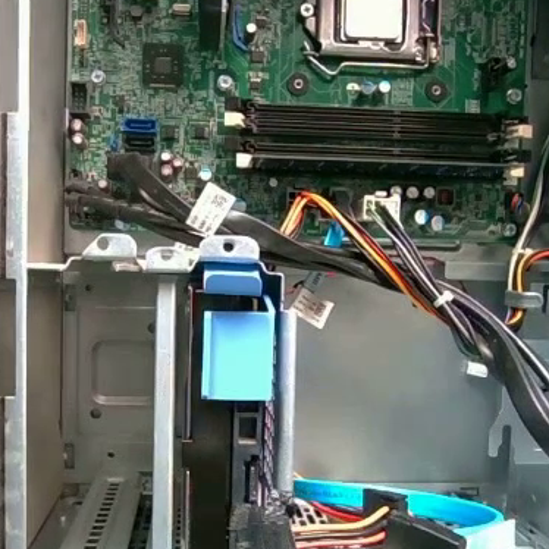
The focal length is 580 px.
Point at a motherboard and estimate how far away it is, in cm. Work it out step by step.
Pixel: (353, 74)
Edge pixels: (68, 95), (524, 95)
Apparent span = 524 - 68 = 456 px
Actual span ≈ 24.2 cm
Distance = focal length · actual span / apparent span = 580 · 24.2 / 456 = 30.8 cm
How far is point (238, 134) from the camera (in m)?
0.301
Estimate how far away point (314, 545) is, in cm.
17.0
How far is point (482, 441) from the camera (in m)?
0.341
